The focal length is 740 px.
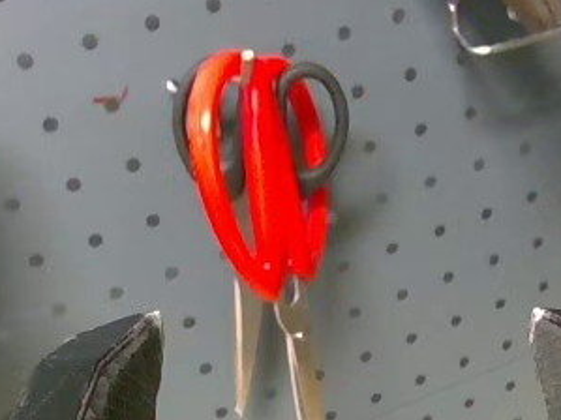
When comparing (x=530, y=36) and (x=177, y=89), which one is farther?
(x=530, y=36)

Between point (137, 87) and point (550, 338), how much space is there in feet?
0.713

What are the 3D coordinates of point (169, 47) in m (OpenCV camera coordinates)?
(-0.042, -0.061, 0.286)

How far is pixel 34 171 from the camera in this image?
0.930ft

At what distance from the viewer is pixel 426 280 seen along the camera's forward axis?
1.135ft

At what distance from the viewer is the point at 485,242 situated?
1.146 ft

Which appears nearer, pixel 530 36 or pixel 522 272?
pixel 530 36

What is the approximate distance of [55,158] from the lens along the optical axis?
28.5 cm

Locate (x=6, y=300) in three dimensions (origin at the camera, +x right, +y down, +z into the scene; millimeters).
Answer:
(-110, 37, 293)

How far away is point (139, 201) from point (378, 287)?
0.117 m

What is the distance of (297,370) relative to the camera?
0.896 ft

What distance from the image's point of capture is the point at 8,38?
0.888 ft

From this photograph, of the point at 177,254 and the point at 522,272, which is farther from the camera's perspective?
the point at 522,272

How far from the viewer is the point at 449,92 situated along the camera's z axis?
323mm

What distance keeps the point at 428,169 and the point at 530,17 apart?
0.248 ft

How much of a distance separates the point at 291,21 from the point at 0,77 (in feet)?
0.367

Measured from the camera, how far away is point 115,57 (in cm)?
28.2
